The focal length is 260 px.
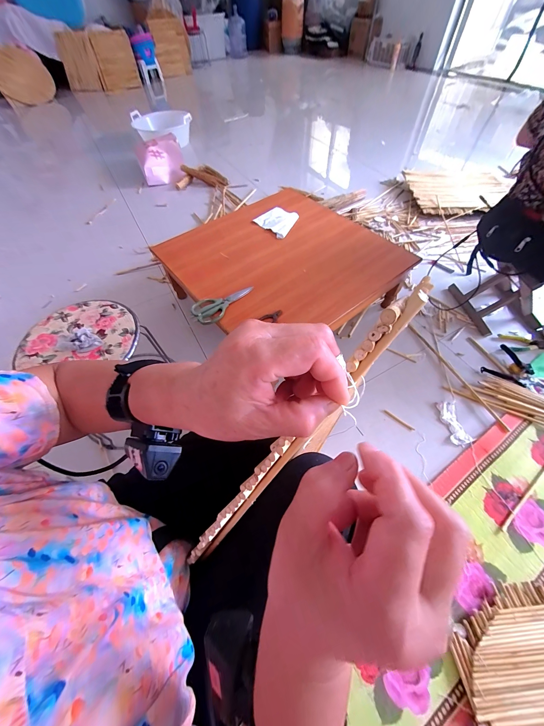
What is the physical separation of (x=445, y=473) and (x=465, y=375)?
35.5 cm

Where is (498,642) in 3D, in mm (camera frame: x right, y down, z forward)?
(451, 556, 516)

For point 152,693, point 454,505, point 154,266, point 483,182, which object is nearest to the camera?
point 152,693

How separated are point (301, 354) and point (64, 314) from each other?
0.80m

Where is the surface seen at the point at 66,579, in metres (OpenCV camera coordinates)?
(-0.163, 0.172, 0.206)

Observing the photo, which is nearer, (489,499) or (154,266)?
(489,499)

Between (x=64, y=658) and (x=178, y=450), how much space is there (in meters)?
0.14

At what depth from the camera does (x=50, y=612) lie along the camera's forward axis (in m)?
0.17

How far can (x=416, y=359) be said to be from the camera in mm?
924

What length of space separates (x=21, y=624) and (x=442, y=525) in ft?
0.79

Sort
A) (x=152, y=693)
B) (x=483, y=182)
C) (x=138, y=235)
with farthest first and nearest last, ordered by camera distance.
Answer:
1. (x=138, y=235)
2. (x=483, y=182)
3. (x=152, y=693)

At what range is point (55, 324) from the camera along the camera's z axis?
0.67 metres

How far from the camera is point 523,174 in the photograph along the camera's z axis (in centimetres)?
71.2

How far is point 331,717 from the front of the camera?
0.14 metres

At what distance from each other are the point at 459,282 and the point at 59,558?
1457 millimetres

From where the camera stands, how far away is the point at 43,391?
24.9cm

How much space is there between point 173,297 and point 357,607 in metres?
1.22

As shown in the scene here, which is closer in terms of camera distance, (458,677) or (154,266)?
(458,677)

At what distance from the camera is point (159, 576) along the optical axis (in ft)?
0.97

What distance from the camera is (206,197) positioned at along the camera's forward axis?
5.587ft

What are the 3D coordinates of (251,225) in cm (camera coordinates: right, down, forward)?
(-8.1, -54.3, 102.1)

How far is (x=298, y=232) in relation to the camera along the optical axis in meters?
0.99

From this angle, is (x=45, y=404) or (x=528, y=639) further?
(x=528, y=639)
